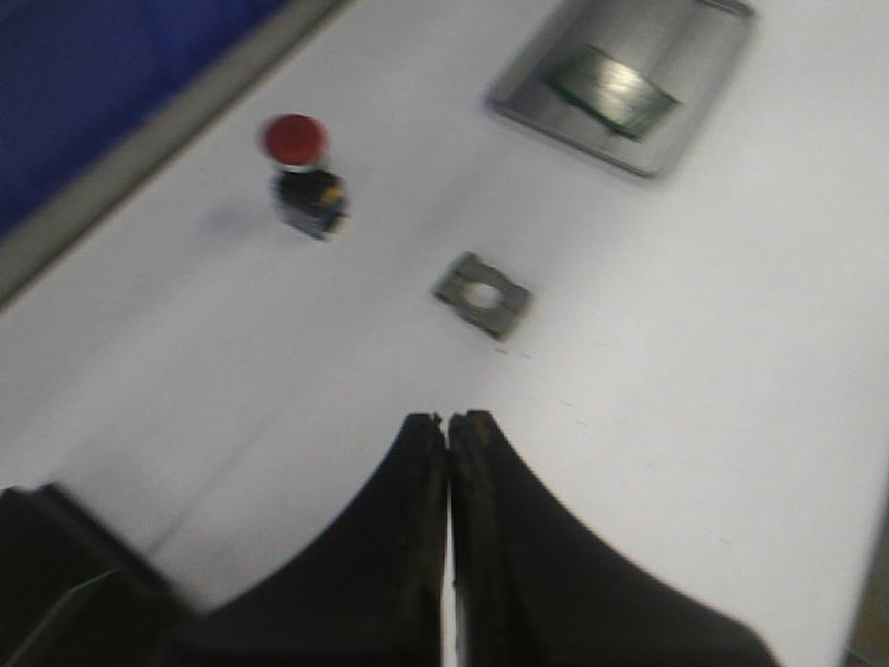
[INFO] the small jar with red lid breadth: 3.7 cm
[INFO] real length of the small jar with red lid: 8.5 cm
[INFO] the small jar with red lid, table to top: 8.0 cm
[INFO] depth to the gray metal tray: 57.8 cm
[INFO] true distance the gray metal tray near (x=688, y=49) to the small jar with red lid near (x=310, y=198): 35.6 cm
